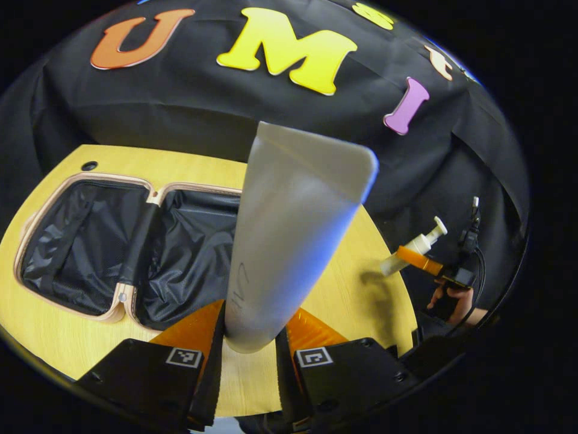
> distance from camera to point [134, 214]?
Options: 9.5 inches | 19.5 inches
9.5 inches
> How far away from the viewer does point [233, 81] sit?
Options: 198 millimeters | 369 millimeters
369 millimeters
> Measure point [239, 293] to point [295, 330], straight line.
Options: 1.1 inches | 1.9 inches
1.9 inches
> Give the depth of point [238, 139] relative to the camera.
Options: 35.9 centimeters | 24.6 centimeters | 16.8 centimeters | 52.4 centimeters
52.4 centimeters
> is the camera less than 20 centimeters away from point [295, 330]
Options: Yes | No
Yes
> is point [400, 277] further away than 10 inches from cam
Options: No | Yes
Yes
